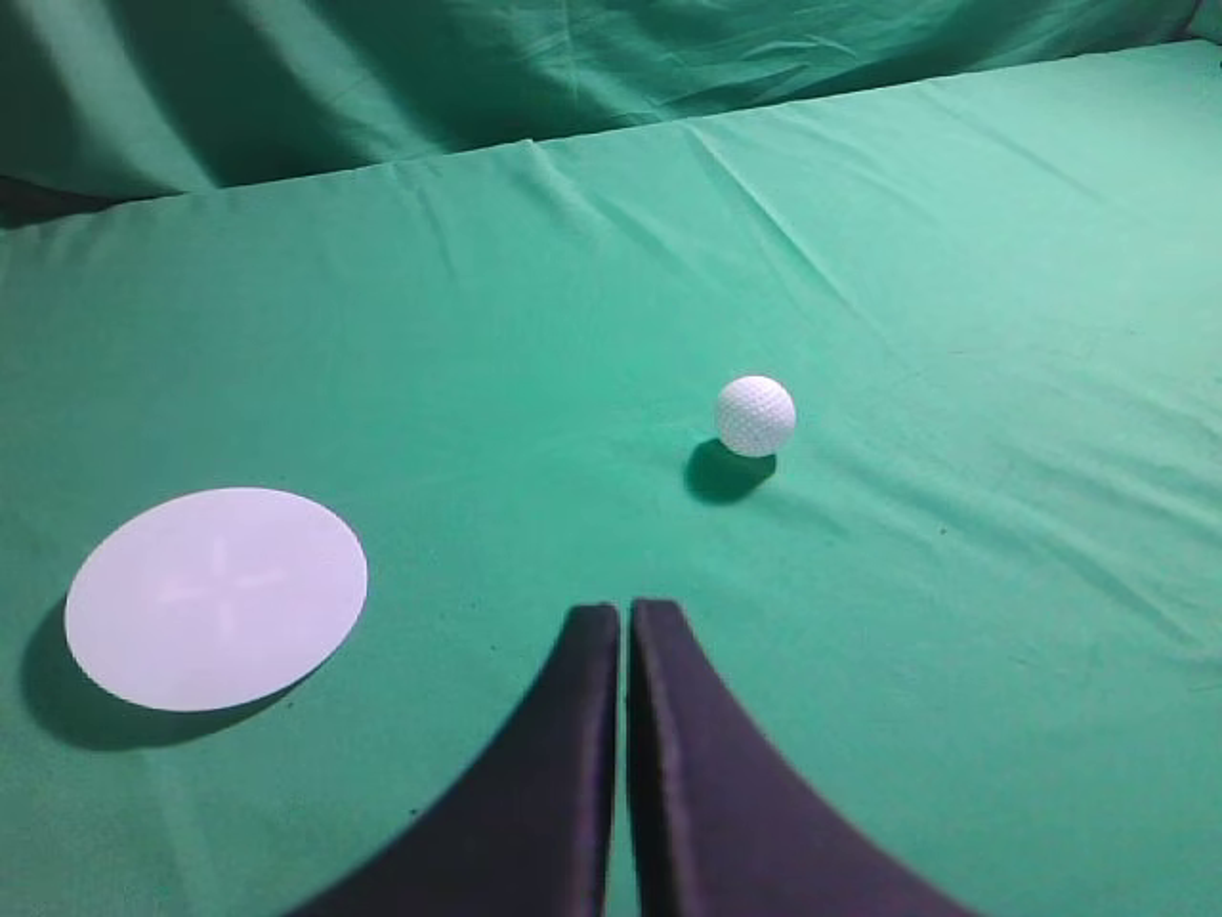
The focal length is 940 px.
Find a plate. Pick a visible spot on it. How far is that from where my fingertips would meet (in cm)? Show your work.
Where the fingertips would meet: pixel (628, 674), depth ≈ 12.0 cm
Plate: pixel (218, 595), depth ≈ 40.1 cm
Ahead = object depth - fingertip depth = 40.1 - 12.0 = 28.1 cm
Right of the fingertips ≈ -16.9 cm
Down from the fingertips ≈ 4.0 cm
Distance = sqrt(ahead^2 + right^2 + down^2) = sqrt(28.1^2 + (-16.9)^2 + 4.0^2) = 33.0 cm
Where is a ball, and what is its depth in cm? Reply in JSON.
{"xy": [755, 413], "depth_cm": 44.1}
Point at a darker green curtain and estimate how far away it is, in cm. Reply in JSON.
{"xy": [382, 79], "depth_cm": 71.8}
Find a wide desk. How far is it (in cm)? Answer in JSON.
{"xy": [991, 631], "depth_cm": 38.8}
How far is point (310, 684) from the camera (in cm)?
37.4
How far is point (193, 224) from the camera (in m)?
0.660
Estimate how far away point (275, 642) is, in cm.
38.4
